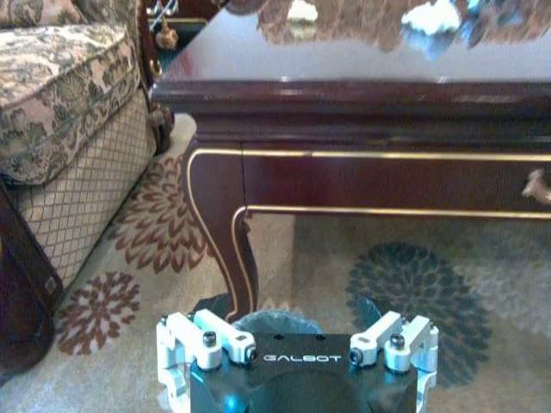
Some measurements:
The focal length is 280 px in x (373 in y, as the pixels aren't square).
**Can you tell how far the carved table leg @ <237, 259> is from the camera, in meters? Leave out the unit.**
0.615

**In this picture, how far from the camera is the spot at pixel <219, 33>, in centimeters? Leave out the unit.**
56.1

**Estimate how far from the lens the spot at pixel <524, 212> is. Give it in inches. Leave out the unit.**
20.0

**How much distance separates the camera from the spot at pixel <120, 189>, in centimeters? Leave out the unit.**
98.6

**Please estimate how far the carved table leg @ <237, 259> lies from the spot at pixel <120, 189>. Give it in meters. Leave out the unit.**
0.617

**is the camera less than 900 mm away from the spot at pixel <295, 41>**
yes

